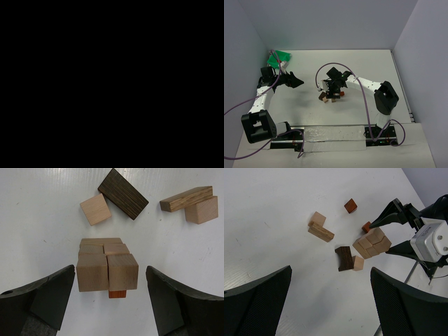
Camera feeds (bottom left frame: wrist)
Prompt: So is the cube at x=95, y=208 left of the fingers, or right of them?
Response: left

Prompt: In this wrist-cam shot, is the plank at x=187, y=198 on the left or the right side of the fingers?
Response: right

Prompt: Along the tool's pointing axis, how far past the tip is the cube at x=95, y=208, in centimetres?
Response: 6.5 centimetres

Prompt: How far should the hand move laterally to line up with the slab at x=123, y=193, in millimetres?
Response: 15 millimetres right

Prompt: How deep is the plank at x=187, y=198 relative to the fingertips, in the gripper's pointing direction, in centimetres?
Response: 8.5 centimetres

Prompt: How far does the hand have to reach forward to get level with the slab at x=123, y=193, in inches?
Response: 3.1 inches

